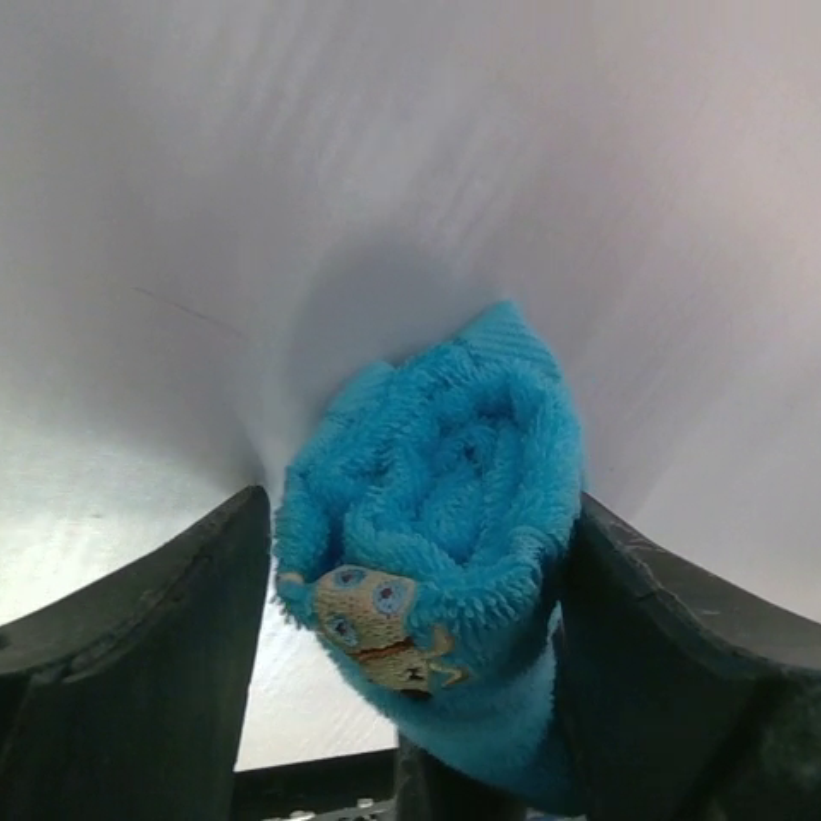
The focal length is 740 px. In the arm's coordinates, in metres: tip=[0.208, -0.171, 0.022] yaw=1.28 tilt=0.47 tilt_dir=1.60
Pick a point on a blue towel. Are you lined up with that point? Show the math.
Blue towel: at (442, 478)
Spot straight below the gripper: (409, 501)
Offset right in the image ≈ 0.001 m
Offset up in the image ≈ 0.017 m
Image right, in the arm's axes = (cos(yaw), sin(yaw)) = (cos(1.28), sin(1.28)) = (0.287, 0.958)
Image up, in the arm's axes = (-sin(yaw), cos(yaw)) = (-0.958, 0.287)
Move = offset right × image right + offset up × image up = 0.001 × (0.287, 0.958) + 0.017 × (-0.958, 0.287) = (-0.016, 0.006) m
New position = tip + move = (0.208, -0.171) + (-0.016, 0.006) = (0.192, -0.165) m
Distance to move = √((-0.016)² + 0.006²) = 0.017 m
Lined up (within 0.02 m)? 0.017 < 0.02, so yes
